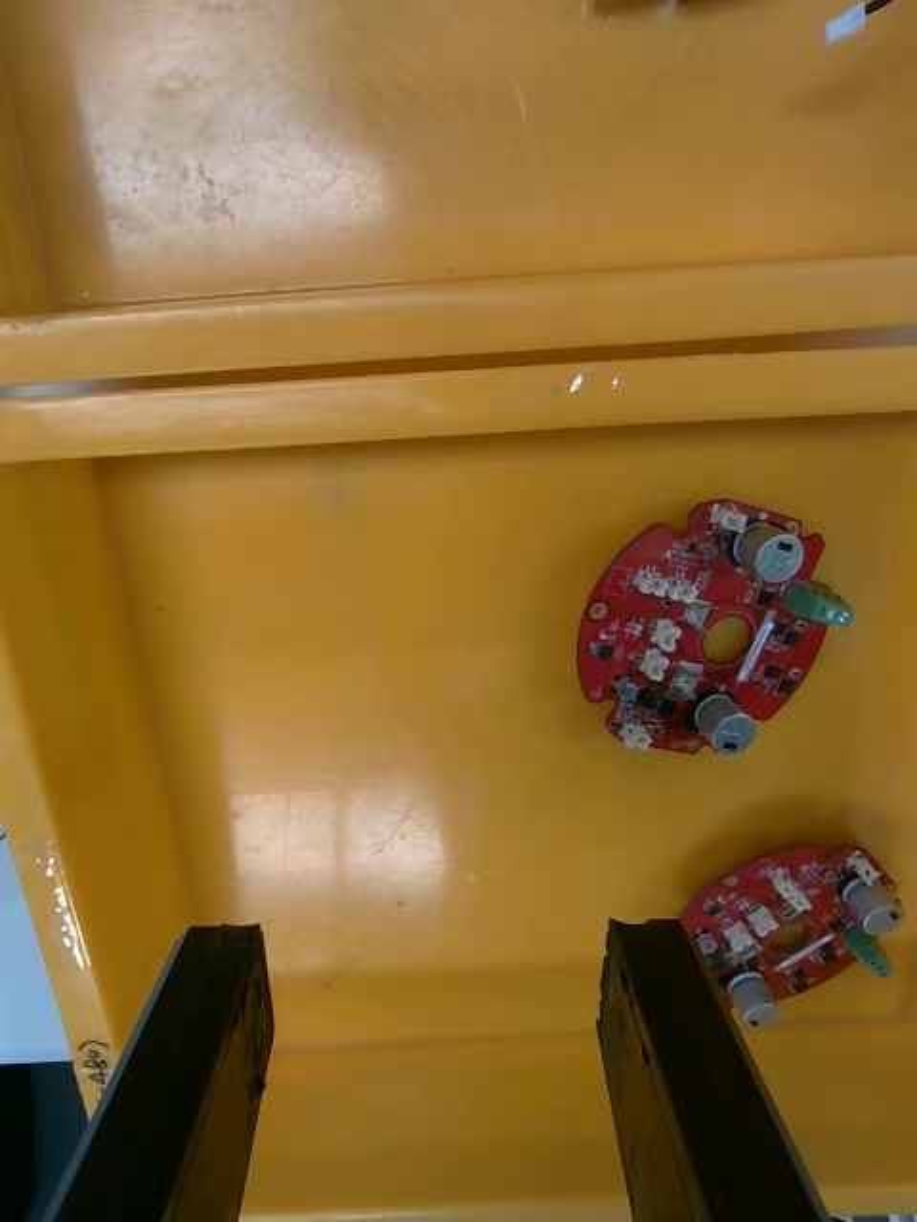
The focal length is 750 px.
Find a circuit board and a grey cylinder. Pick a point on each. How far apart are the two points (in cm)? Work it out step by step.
Circuit board: pixel (644, 631), depth ≈ 25.0 cm
Grey cylinder: pixel (772, 554), depth ≈ 23.0 cm
Difference in the image plane ≈ 4.2 cm
Depth difference = 25.0 − 23.0 = 2.0 cm
Straight-line distance = √(difference in the image plane² + depth difference²) = √(4.2² + 2.0²) = 4.7 cm
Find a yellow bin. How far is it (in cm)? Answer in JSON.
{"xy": [319, 426], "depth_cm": 18.0}
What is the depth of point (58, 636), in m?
0.23
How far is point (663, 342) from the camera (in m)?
0.17
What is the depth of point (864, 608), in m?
0.26
